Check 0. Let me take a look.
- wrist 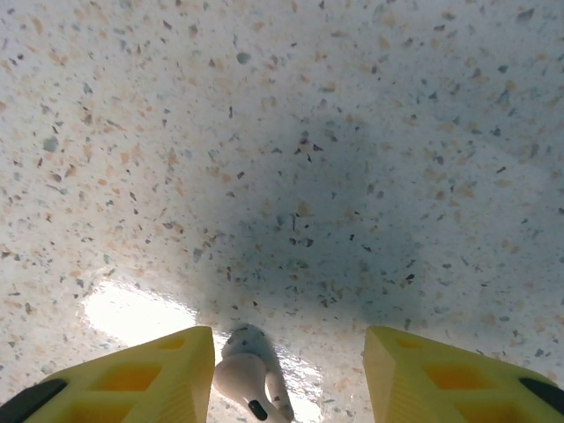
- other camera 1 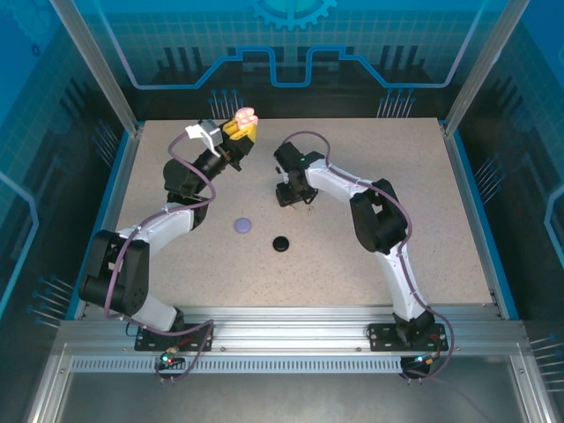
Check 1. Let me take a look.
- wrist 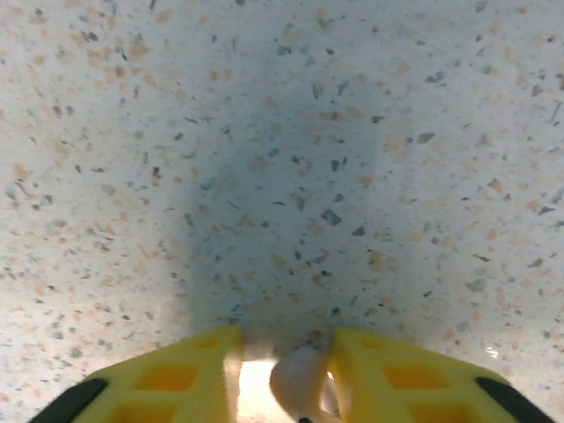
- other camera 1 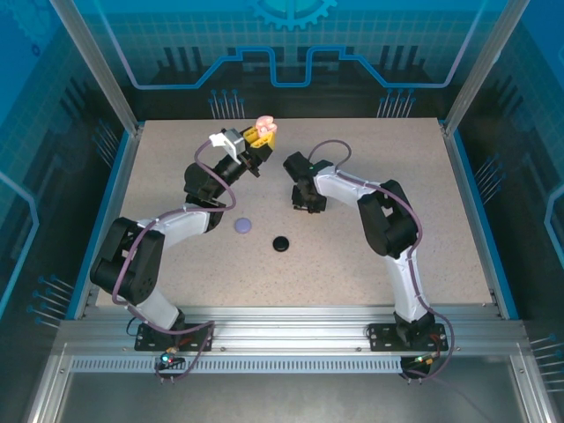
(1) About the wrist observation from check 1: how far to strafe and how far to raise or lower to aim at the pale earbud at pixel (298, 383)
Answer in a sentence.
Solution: The offset is 3 mm right and 5 mm down.
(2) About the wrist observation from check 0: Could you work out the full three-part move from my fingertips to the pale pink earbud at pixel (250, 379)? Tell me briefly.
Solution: Approximately 11 mm left, 14 mm down and 1 mm back.
